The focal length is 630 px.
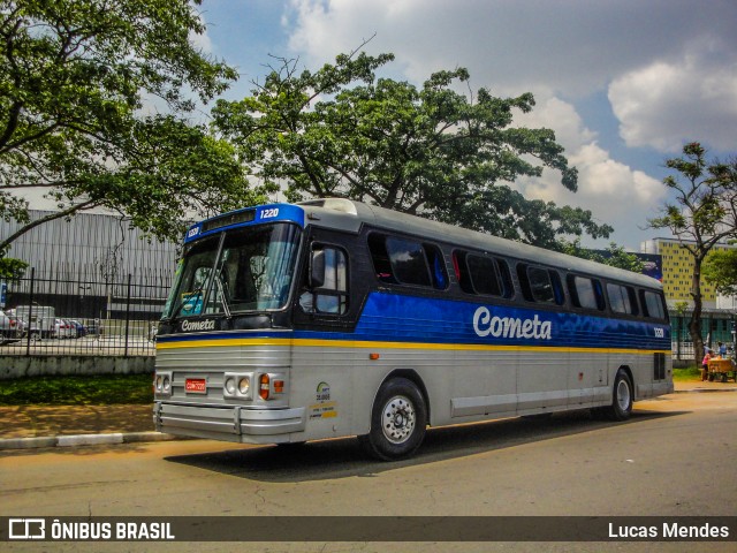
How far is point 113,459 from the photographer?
865 centimetres

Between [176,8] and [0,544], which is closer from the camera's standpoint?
[0,544]

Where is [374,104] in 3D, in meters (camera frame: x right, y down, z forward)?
(0.20, -5.44, 19.84)

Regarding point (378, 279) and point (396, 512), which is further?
point (378, 279)

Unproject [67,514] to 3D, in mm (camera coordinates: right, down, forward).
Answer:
(-2676, 2113, 5586)

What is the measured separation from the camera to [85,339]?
17.2 meters

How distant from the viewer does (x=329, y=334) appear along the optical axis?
780 cm

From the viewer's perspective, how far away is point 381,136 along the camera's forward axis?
19.7m

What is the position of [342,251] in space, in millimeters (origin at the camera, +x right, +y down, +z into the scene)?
(-336, -321, 8148)

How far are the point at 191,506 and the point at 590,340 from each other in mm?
9623

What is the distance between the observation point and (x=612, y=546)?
4.99 meters

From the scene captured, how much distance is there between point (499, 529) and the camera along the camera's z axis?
17.5 feet

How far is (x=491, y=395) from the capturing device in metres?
10.4

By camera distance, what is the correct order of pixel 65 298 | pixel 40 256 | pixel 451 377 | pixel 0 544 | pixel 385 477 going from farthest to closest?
pixel 40 256
pixel 65 298
pixel 451 377
pixel 385 477
pixel 0 544

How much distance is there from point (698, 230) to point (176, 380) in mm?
30267

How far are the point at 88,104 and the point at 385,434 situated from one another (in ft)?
28.6

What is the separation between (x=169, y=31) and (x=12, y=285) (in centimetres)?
782

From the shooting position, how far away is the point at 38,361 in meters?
15.5

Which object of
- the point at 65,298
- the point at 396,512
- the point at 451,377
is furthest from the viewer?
the point at 65,298

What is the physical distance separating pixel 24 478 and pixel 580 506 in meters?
6.10

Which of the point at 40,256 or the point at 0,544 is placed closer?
the point at 0,544

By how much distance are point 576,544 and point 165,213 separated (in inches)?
450

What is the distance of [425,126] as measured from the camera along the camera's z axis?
19609mm
